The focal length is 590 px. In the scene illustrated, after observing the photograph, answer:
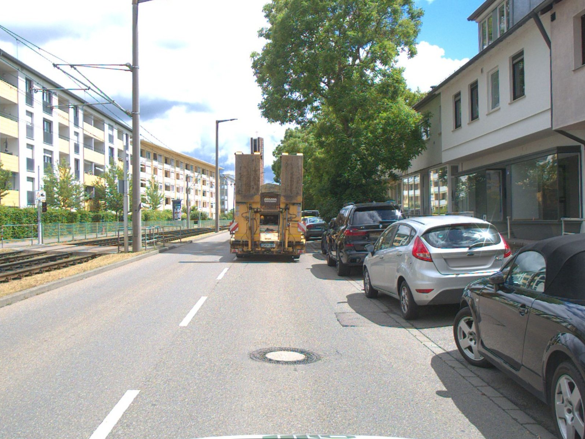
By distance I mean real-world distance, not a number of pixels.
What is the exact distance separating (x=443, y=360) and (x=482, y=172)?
18.8 metres

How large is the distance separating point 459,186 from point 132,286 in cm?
1805

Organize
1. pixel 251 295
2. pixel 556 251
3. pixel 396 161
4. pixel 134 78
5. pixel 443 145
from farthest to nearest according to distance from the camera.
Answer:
pixel 396 161 > pixel 443 145 > pixel 134 78 > pixel 251 295 > pixel 556 251

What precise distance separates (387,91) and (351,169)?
3.92 metres

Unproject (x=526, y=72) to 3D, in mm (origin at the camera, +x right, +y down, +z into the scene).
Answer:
(6976, -4176, 17752)

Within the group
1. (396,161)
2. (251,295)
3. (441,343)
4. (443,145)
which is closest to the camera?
(441,343)

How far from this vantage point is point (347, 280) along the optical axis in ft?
46.9

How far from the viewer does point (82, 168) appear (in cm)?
6386

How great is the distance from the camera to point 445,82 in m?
23.8

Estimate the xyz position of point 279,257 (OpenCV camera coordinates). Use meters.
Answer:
(-0.47, 1.33, 21.83)

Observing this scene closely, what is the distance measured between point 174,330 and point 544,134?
1404cm

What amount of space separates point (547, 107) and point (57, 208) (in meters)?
41.8

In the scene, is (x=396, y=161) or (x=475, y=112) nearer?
(x=475, y=112)

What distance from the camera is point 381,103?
3026 cm

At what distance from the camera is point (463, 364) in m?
6.32

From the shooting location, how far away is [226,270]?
16.5 metres

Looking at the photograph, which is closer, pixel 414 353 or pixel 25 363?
pixel 25 363

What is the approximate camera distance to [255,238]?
19350 millimetres

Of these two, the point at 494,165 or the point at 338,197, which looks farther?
the point at 338,197

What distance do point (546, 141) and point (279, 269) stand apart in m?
9.17

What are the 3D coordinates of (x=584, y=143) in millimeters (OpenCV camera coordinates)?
(7981, -1979, 16309)

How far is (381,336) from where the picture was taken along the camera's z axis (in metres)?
7.67

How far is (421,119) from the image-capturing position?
2801 centimetres
